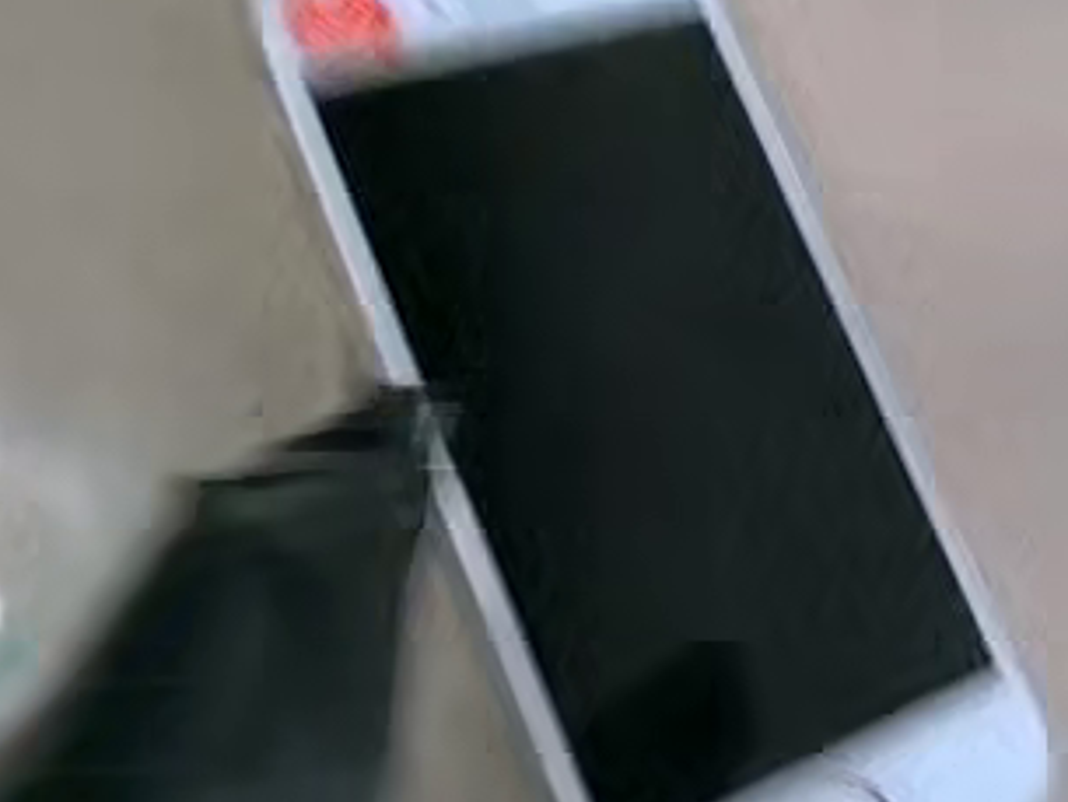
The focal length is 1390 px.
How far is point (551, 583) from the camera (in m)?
0.137
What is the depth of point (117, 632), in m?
0.066
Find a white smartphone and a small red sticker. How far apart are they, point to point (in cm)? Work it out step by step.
White smartphone: at (775, 709), depth: about 13.9 cm
Small red sticker: at (334, 12), depth: about 15.2 cm
Gap in the image plane: about 8.8 cm
Depth gap = 15.2 - 13.9 = 1.3 cm
Distance = sqrt(gap in the image plane^2 + depth gap^2) = sqrt(8.8^2 + 1.3^2) = 8.9 cm
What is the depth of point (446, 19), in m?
0.156
